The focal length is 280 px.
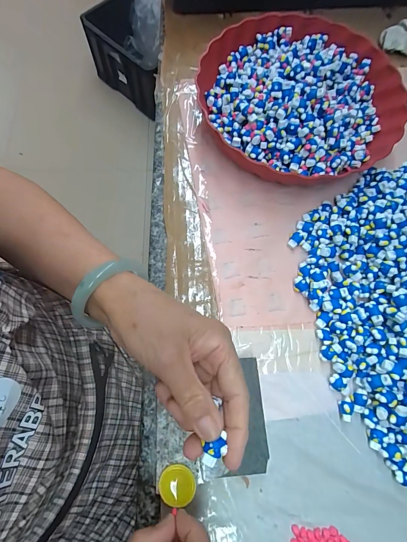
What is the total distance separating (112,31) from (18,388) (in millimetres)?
2023

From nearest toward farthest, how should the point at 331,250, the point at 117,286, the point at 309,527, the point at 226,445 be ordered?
the point at 226,445
the point at 117,286
the point at 309,527
the point at 331,250

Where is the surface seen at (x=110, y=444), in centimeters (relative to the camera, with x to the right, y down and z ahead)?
(-11.2, 20.9, 32.5)

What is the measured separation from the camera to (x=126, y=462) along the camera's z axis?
13.46 inches

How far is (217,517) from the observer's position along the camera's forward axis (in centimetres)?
23.8

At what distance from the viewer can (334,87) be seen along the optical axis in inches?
15.69

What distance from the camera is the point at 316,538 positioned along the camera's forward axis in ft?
0.78

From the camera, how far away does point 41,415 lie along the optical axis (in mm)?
193

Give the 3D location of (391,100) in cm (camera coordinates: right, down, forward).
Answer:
(23.3, -21.0, 38.1)

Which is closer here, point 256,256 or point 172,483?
point 172,483

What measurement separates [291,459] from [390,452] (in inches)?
3.46

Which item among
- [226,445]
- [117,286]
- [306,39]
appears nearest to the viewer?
[226,445]

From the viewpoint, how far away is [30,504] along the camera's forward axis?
207mm

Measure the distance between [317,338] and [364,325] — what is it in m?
0.05

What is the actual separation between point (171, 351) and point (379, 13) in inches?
26.28

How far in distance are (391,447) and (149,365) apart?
9.61 inches

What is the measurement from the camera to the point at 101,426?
1.018 ft

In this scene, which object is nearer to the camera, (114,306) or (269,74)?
(114,306)

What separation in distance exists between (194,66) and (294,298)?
0.35m

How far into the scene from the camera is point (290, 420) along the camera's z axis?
270mm

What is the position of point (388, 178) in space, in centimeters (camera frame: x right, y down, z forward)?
(21.7, -10.8, 35.7)

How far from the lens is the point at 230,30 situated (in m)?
0.39

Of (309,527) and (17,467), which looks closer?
(17,467)
